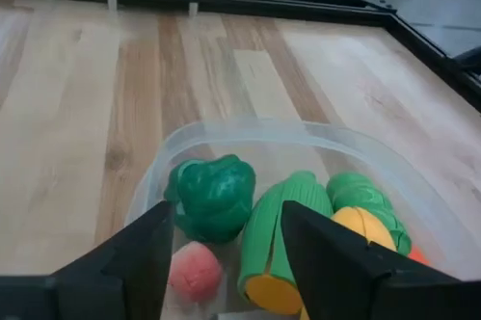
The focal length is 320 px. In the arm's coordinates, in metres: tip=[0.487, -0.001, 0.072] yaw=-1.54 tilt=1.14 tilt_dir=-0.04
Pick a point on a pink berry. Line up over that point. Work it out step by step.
Pink berry: pixel (196, 271)
Going straight down, the gripper lands at: (202, 283)
Error right in the picture ≈ -0.004 m
Error up in the picture ≈ 0.005 m
Picture right, in the arm's axes = (cos(yaw), sin(yaw)) = (cos(-1.54), sin(-1.54)) = (0.031, -1.000)
Picture up, in the arm's axes = (-sin(yaw), cos(yaw)) = (1.000, 0.031)
Move = error right × picture right + error up × picture up = -0.004 × (0.031, -1.000) + 0.005 × (1.000, 0.031) = (0.005, 0.004) m
Goal = tip + move = (0.487, -0.001) + (0.005, 0.004) = (0.492, 0.003) m
Length of the move = √(0.005² + 0.004²) = 0.006 m
Lined up already (within 0.02 m)? 0.006 < 0.02, so yes
